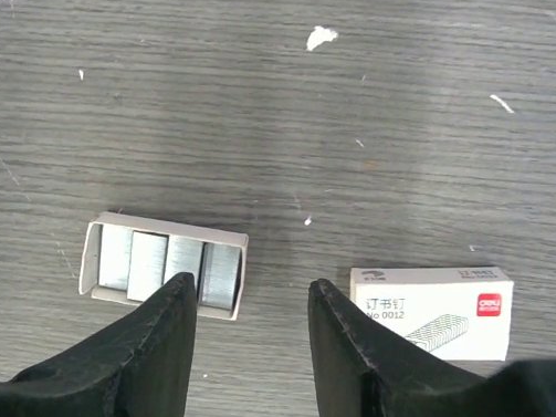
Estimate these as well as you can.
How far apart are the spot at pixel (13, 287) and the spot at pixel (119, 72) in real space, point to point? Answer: About 3.8 in apart.
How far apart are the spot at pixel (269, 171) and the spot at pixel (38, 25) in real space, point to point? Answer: About 3.7 in apart.
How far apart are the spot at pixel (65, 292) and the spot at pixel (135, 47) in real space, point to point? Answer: About 3.8 in apart.
